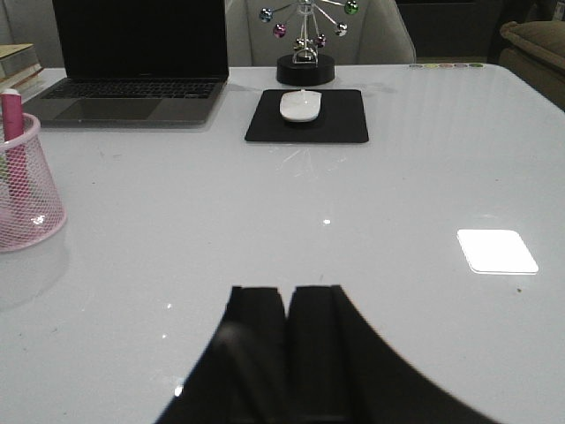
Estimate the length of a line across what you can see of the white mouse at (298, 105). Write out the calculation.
Real span ≈ 5.7 cm
Edges: (280, 105), (320, 105)
Apparent span = 320 - 280 = 40 px
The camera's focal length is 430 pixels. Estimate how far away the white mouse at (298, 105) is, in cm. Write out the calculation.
Distance = focal length * real span / apparent span = 430 * 5.7 / 40 = 61.3 cm
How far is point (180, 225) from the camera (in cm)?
41.9
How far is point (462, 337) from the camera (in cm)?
30.0
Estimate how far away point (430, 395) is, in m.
0.07
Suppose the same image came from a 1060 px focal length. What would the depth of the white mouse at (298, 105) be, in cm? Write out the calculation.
Distance = focal length * real span / apparent span = 1060 * 5.7 / 40 = 151.1 cm
